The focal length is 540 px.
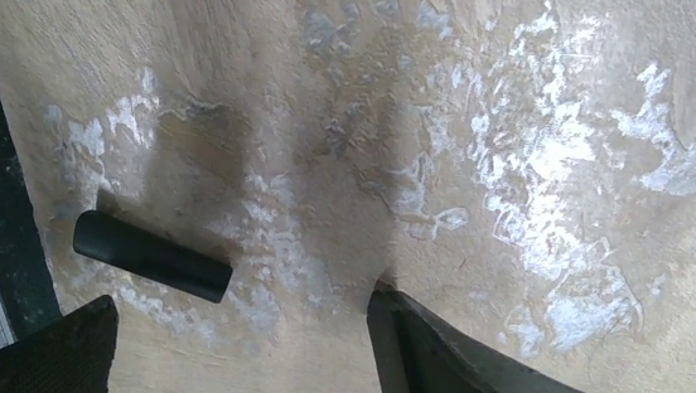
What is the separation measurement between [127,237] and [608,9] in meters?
0.120

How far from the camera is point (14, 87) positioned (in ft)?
0.397

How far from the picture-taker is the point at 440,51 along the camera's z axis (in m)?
0.118

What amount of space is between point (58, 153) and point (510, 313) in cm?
12.7

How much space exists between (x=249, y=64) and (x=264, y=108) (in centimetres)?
1.1

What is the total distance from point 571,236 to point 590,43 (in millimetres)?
48

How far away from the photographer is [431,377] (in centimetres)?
10.7

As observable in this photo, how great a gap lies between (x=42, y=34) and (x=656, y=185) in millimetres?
145

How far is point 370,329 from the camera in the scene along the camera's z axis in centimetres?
15.7

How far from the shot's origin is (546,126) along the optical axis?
0.416 feet

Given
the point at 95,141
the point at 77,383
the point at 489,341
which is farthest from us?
the point at 489,341

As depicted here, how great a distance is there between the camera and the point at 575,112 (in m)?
0.125

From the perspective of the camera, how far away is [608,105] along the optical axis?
125mm

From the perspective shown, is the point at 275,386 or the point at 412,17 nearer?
the point at 412,17

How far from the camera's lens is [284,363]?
0.540 ft

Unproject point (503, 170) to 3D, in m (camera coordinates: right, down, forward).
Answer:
(0.036, -0.006, 0.132)

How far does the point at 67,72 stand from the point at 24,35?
0.039 feet

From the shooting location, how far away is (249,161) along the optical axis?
131 mm

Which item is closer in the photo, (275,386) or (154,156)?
(154,156)

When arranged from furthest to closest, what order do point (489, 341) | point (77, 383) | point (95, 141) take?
point (489, 341) > point (95, 141) > point (77, 383)

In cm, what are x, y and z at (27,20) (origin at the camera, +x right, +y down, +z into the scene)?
(-7.2, -3.9, 11.4)

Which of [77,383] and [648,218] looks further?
[648,218]

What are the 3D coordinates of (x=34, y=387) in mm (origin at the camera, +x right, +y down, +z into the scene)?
(-55, 34, 88)
